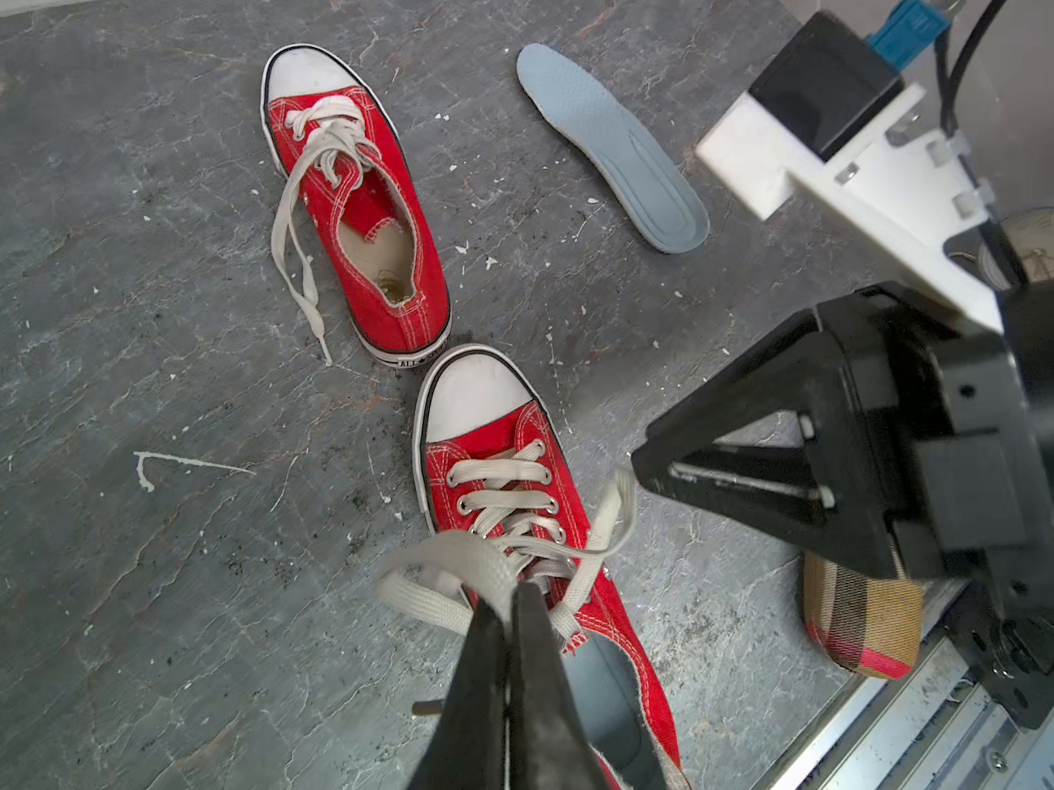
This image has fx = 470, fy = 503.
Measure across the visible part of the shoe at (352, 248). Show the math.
True span ≈ 24.2 cm
Edges: (284, 47), (393, 366)
Span in pixels = √((393 - 284)² + (366 - 47)²) = 337 px
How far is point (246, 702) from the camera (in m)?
0.243
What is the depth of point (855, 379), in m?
0.132
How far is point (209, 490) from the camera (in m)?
0.275
